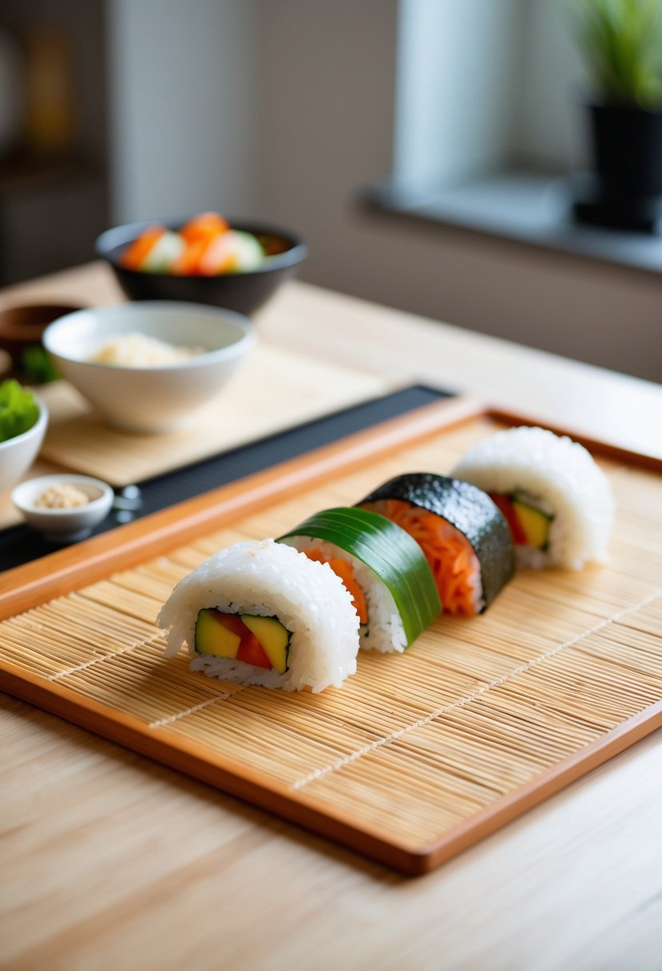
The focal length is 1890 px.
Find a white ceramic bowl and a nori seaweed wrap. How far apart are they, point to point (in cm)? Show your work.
White ceramic bowl: pixel (151, 383), depth ≈ 91.6 cm
Nori seaweed wrap: pixel (450, 534), depth ≈ 78.7 cm
Offset in the image plane ≈ 15.3 cm
Depth offset = 91.6 - 78.7 = 12.9 cm
Distance = √(offset in the image plane² + depth offset²) = √(15.3² + 12.9²) = 20.0 cm
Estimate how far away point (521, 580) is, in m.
0.822
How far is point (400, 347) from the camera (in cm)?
109.7
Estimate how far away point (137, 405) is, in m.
0.930
